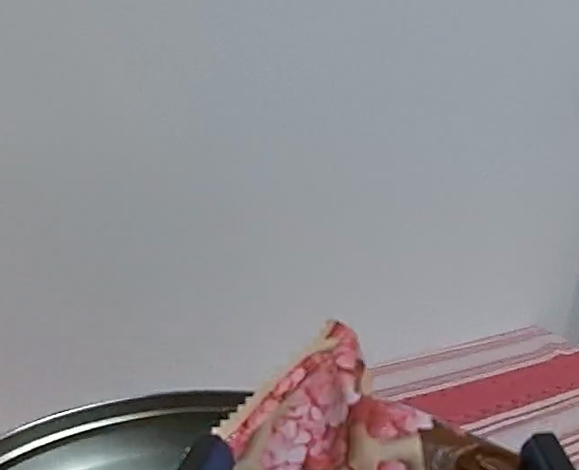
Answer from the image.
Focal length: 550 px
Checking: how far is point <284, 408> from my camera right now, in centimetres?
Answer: 11.5 centimetres
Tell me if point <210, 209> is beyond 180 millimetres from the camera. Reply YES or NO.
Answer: YES
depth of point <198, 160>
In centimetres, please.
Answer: 36.7 centimetres
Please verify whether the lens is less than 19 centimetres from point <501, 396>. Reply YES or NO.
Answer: NO
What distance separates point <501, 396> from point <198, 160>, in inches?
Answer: 10.7 inches
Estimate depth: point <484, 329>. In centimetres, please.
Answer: 46.4 centimetres
